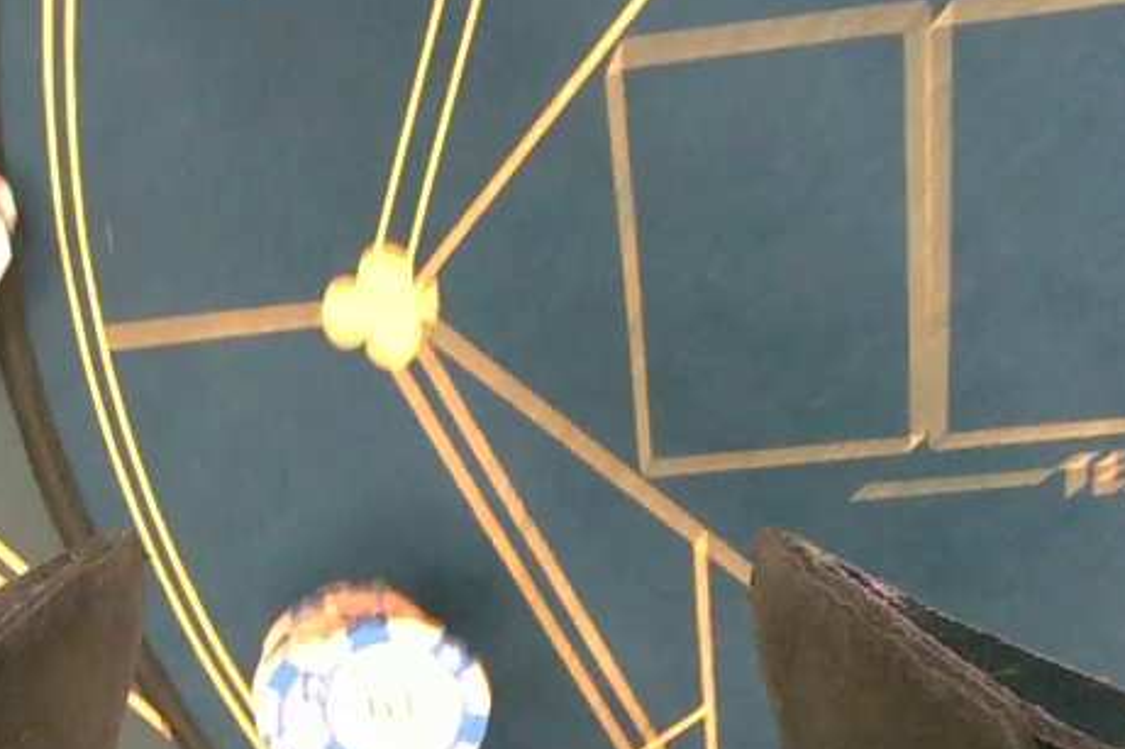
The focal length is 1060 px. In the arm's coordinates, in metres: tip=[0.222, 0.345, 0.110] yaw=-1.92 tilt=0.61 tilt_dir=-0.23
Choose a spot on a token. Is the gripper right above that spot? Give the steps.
Token: at (372, 689)
Spot straight below the gripper: (480, 455)
Offset right in the image: about -0.021 m
Offset up in the image: about -0.045 m
Image right, in the arm's axes = (cos(yaw), sin(yaw)) = (cos(-1.92), sin(-1.92)) = (-0.342, -0.940)
Image up, in the arm's axes = (-sin(yaw), cos(yaw)) = (0.940, -0.342)
Move = offset right * image right + offset up * image up = -0.021 * (-0.342, -0.940) + (-0.045) * (0.940, -0.342) = (-0.035, 0.035) m
Goal = tip + move = (0.222, 0.345) + (-0.035, 0.035) = (0.187, 0.380) m
Distance to move = sqrt((-0.035)^2 + 0.035^2) = 0.049 m
Lined up (within 0.02 m)? 0.049 >= 0.02, so no
